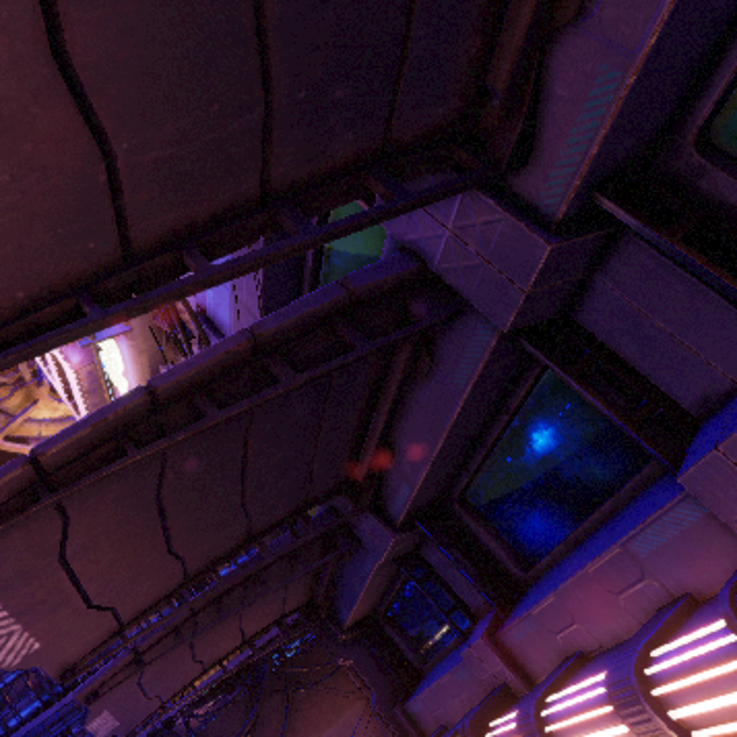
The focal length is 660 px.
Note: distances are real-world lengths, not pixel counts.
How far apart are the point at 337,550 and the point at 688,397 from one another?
608cm

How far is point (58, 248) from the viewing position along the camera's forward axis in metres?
2.90

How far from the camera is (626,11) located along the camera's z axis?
358 cm

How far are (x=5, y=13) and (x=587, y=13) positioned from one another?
114 inches

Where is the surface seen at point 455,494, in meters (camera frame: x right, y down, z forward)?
(0.98, 1.53, 8.05)

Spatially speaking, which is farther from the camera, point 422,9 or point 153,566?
point 153,566

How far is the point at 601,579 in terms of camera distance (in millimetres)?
5857

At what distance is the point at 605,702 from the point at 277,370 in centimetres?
355

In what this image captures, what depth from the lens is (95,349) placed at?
32.1ft

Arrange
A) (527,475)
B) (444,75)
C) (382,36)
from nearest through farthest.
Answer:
1. (382,36)
2. (444,75)
3. (527,475)

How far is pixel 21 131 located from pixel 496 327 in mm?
3768

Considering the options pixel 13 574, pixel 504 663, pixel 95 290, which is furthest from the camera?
pixel 504 663

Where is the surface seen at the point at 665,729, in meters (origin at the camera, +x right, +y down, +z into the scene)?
(1.93, 2.40, 4.54)

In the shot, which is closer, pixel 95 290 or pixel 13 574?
pixel 95 290

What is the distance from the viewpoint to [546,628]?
6.91 m

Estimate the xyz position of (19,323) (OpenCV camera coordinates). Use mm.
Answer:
(-1670, -213, 2971)

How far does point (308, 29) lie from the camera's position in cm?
308

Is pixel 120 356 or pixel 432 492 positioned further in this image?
pixel 120 356

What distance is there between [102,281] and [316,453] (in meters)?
4.15

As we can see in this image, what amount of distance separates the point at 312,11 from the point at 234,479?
4.23 m

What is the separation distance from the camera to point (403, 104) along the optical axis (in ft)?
12.8

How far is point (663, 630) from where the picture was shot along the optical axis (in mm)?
4935

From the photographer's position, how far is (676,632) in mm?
4871
